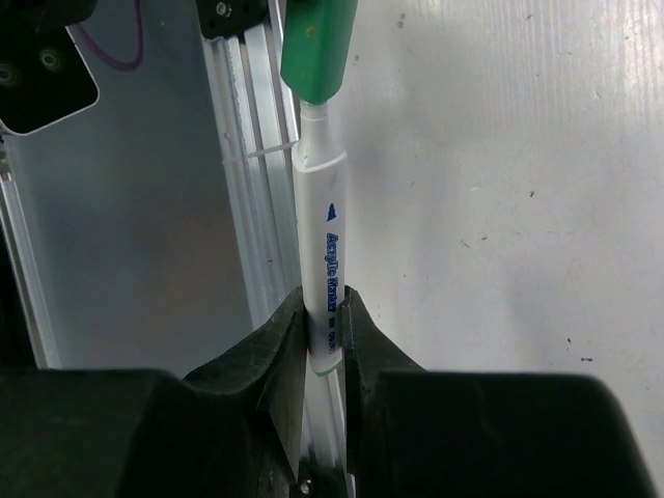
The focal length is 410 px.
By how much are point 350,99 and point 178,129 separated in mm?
192

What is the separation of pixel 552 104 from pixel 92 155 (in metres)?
0.490

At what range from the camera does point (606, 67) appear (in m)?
0.235

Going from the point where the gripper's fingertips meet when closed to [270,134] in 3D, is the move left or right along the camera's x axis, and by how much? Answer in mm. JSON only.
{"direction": "left", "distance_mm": 56}

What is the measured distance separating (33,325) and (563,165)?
753mm

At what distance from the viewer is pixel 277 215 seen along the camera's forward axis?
1.204ft

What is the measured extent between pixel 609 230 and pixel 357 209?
173 mm

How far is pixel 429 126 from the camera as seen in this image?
290mm

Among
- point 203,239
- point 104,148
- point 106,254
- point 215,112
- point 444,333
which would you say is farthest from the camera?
point 106,254

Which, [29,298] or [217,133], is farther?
[29,298]

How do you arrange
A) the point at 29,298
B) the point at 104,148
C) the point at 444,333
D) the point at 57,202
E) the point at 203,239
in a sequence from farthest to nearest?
the point at 29,298 → the point at 57,202 → the point at 104,148 → the point at 203,239 → the point at 444,333

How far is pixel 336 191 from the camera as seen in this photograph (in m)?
0.091

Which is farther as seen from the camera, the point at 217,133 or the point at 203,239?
the point at 203,239

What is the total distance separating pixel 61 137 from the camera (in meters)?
0.511

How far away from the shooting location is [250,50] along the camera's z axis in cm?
34.9

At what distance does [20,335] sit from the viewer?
0.653 m

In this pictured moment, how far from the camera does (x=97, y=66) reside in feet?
1.485

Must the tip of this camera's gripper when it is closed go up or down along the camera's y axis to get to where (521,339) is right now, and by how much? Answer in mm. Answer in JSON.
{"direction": "down", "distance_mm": 47}

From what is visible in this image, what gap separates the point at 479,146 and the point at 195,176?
0.274 meters

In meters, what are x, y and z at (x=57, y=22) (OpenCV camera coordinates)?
(-0.088, -0.070, 0.126)

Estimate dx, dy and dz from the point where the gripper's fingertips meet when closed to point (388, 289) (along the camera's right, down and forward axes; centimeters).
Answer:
(4.4, 1.6, 18.0)

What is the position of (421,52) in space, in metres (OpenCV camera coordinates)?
(0.057, -0.136, 0.284)

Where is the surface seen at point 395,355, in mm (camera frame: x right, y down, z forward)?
(12, 23, 87)

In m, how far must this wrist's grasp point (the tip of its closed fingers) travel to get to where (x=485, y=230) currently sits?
0.175

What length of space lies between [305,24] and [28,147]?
650mm

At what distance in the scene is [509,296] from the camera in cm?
28.4

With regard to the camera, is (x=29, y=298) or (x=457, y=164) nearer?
(x=457, y=164)
